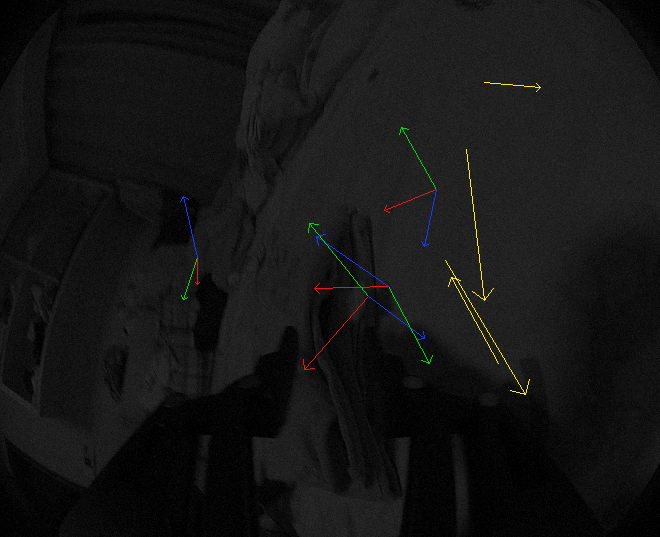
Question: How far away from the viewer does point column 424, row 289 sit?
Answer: Around 5.2 in.

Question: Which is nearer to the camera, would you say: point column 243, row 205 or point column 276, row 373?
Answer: Going with point column 276, row 373.

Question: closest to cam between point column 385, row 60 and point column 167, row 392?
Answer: Point column 385, row 60 is closer.

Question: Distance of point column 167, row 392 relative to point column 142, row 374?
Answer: Approximately 10.8 in.

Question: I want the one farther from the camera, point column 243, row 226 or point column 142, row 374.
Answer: It's point column 142, row 374.

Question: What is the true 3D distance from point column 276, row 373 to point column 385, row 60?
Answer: My estimate is 14.3 in.

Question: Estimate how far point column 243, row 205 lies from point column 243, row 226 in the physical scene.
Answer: That's roughly 2.6 in.

